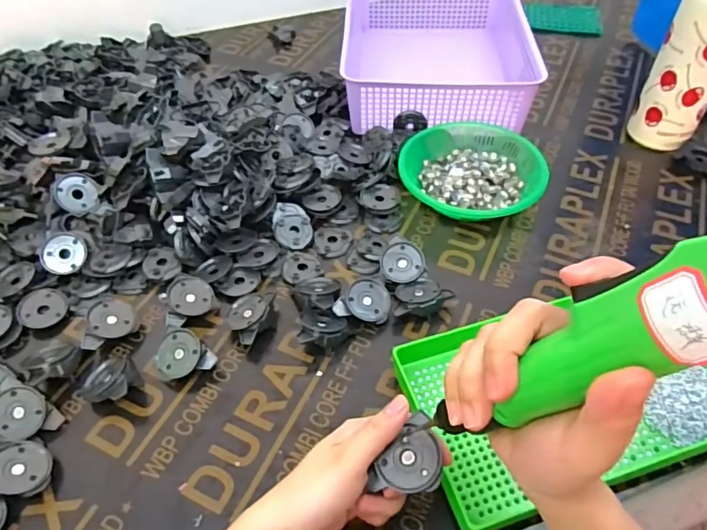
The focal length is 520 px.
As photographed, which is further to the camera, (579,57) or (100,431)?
(579,57)

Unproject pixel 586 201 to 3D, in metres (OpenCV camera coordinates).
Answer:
(0.271, -0.074, 0.603)

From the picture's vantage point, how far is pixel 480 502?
0.37 metres

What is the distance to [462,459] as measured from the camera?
39.2 centimetres

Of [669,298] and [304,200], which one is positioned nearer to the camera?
[669,298]

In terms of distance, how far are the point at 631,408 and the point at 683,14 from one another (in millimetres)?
558

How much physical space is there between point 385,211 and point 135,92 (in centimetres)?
36.7

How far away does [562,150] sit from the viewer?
66.3cm

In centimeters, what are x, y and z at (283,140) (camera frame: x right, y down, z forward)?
(-8.5, -15.2, 63.2)

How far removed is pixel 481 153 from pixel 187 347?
0.41m

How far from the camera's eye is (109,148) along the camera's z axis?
1.883 ft

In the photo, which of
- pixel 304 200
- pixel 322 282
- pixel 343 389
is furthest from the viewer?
pixel 304 200

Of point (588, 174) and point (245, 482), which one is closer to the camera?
point (245, 482)

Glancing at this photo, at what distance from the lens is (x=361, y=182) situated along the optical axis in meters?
0.60

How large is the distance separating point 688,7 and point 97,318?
68.7 cm

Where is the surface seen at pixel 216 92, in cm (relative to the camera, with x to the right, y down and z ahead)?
(-19.4, -24.4, 73.4)

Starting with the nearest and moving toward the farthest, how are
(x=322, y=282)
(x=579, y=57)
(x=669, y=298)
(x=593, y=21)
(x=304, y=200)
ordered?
(x=669, y=298) → (x=322, y=282) → (x=304, y=200) → (x=579, y=57) → (x=593, y=21)

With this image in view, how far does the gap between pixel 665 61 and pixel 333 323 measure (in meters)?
0.49

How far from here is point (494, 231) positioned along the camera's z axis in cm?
57.3

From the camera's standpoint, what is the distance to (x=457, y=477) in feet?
1.26

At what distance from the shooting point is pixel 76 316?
1.660 ft

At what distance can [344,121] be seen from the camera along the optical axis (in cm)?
69.1

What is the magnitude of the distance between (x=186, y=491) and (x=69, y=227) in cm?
31.5
